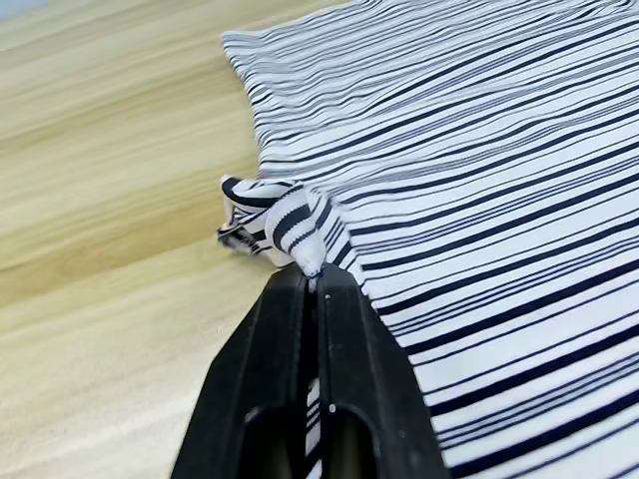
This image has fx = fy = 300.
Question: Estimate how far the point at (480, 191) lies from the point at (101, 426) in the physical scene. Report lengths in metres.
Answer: 0.191 metres or so.

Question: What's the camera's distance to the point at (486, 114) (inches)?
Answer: 7.0 inches.

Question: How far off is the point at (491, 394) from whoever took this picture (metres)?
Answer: Estimated at 0.100 metres.

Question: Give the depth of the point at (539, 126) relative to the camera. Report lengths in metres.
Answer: Estimated at 0.165 metres.

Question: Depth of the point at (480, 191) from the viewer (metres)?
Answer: Maybe 0.146 metres.

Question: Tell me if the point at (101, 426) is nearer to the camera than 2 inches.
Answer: No

